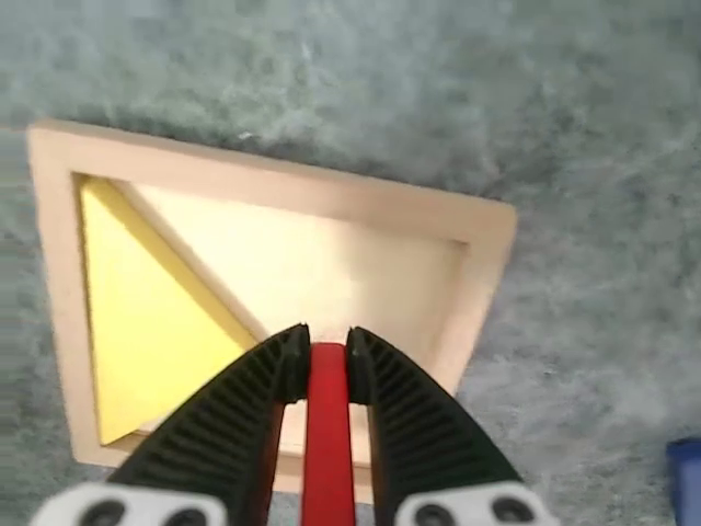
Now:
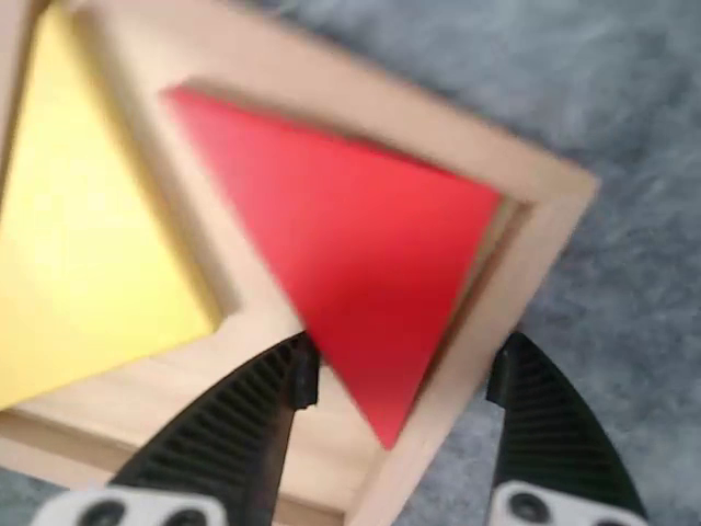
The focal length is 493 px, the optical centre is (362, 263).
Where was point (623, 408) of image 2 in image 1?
[596, 353]
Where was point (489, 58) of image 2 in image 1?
[409, 136]
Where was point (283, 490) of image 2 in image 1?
hidden
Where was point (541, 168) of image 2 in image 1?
[469, 208]
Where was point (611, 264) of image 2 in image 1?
[553, 254]
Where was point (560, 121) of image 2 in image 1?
[478, 164]
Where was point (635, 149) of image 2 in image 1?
[546, 169]
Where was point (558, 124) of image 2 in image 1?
[477, 167]
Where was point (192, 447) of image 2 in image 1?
on the gripper
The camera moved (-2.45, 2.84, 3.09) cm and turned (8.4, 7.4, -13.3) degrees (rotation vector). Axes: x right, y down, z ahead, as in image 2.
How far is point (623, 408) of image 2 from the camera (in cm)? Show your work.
Same point in image 1: (596, 353)
Lens distortion: small
Without the rotation = (596, 353) rotated by (-8.4, -7.4, 13.3) degrees = (496, 468)
Parallax in x = 496 − 623 = -127 px
Pixels from centre = 496 − 362 = 134 px
Depth = (focal length × move right − pixels from centre × move ahead) / parallax = (493 × (-2.45) − 134 × 3.09) / (-127) = (-1207.85 − 414.06) / (-127) = -1621.91 / (-127) = 12.8 cm
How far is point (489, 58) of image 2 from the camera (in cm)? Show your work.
Same point in image 1: (409, 136)
Lens distortion: small
Without the rotation = (409, 136) rotated by (-8.4, -7.4, 13.3) degrees = (364, 217)
Parallax in y = 217 − 58 = 159 px
Pixels from centre = 217 − 263 = -46 px
Depth = (focal length × move down − pixels from centre × move ahead) / parallax = (493 × 2.84 − (-46) × 3.09) / 159 = (1400.12 − (-142.14)) / 159 = 1542.26 / 159 = 9.7 cm
